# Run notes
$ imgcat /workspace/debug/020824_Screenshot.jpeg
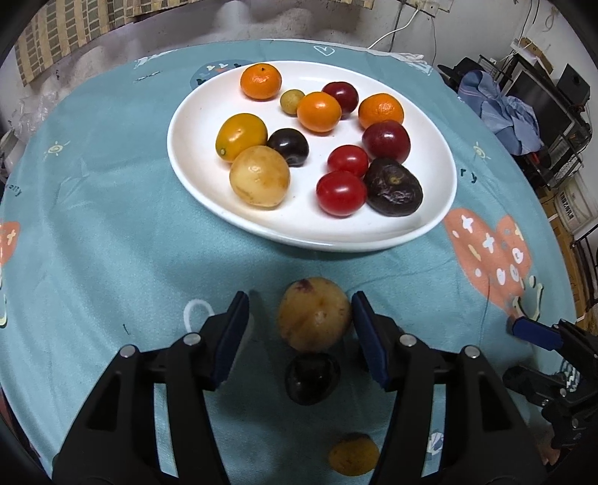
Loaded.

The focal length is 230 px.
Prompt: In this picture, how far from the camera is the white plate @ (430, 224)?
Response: Around 13.0 centimetres.

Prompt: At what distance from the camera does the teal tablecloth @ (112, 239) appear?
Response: Roughly 12.9 centimetres.

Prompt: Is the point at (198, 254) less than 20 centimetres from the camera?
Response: yep

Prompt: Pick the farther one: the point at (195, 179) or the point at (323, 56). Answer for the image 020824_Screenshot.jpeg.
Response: The point at (323, 56), it's more distant.

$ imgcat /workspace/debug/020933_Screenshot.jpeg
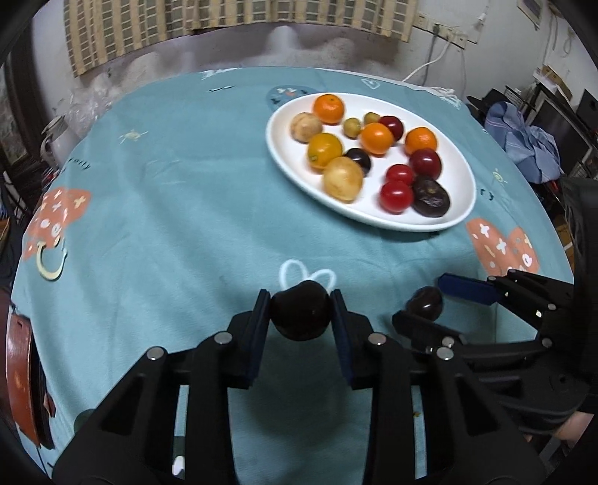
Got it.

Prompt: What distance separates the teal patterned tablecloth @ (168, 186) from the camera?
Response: Its depth is about 20.8 centimetres.

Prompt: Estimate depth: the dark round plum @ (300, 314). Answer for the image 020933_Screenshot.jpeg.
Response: Looks like 10.5 centimetres.

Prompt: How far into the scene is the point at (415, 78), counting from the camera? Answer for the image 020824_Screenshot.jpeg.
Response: Somewhere near 31.6 centimetres.

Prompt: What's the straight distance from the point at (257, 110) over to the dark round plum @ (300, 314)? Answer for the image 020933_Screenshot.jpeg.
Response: About 29.6 centimetres apart.

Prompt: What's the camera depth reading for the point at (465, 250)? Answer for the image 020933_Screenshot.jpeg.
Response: 19.3 centimetres or so.

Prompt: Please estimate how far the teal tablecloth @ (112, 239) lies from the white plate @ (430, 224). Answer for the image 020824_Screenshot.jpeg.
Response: Approximately 22.2 centimetres.

